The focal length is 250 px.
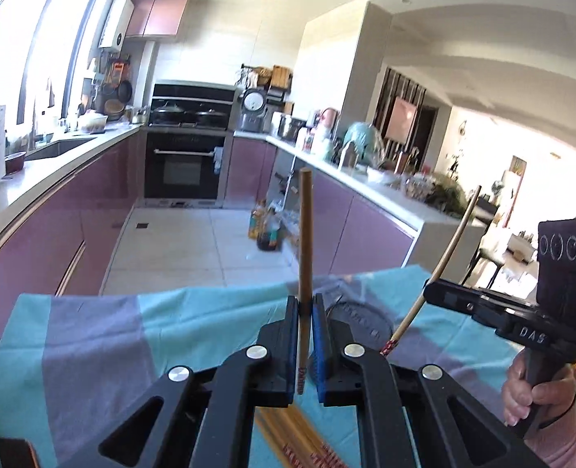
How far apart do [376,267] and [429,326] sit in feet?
1.988

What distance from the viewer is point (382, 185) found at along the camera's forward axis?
1.176 metres

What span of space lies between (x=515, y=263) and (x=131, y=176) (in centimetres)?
565.5

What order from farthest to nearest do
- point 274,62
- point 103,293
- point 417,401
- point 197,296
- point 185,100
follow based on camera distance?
1. point 274,62
2. point 185,100
3. point 103,293
4. point 197,296
5. point 417,401

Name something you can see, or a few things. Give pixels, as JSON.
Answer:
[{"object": "wooden chopstick", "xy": [305, 239]}]

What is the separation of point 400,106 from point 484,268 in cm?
280.0

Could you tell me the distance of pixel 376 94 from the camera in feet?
9.986

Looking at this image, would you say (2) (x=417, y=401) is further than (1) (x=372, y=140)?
No

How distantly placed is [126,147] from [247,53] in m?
1.688

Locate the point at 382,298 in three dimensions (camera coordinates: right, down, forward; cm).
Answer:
(19.4, 13.3, 48.2)

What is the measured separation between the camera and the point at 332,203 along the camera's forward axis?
1.337 metres

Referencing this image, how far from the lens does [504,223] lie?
165.79 inches

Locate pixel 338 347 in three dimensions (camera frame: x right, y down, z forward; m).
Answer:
(0.019, 0.043, 0.087)

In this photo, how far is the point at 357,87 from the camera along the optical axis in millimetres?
1691

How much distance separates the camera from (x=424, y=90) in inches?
130.59

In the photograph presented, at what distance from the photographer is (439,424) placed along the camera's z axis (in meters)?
0.044

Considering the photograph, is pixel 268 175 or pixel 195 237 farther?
pixel 268 175

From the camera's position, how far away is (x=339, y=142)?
1.792 m
